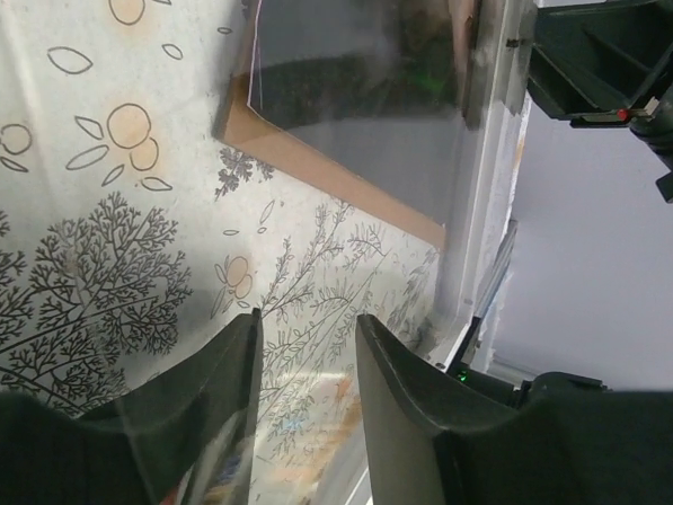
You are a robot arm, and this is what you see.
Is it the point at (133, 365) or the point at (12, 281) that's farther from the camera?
The point at (133, 365).
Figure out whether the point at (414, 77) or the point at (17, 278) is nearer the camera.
The point at (17, 278).
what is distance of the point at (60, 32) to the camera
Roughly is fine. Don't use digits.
Eighty-five millimetres.
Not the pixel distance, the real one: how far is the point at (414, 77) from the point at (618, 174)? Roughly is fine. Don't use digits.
Five hundred thirty-one millimetres.
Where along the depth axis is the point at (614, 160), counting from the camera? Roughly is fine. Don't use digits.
Six hundred thirty-six millimetres.
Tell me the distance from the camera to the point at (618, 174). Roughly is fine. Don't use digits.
Six hundred forty-four millimetres.
